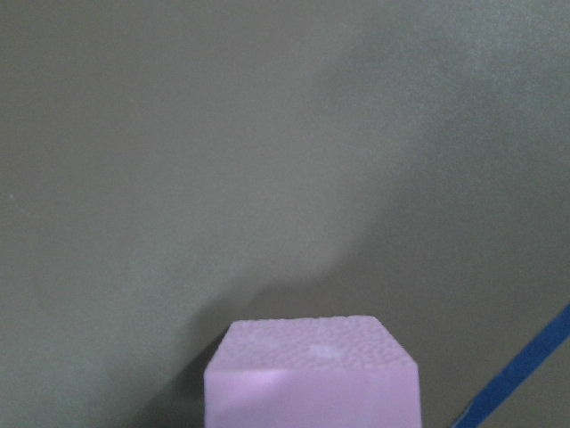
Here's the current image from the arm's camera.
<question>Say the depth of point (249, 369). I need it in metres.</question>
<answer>0.117</answer>
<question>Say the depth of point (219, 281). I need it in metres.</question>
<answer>0.178</answer>
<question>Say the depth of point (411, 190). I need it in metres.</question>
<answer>0.180</answer>
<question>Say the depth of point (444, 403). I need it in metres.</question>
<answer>0.177</answer>
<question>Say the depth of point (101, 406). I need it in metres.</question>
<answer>0.177</answer>
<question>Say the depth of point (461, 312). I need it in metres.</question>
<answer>0.178</answer>
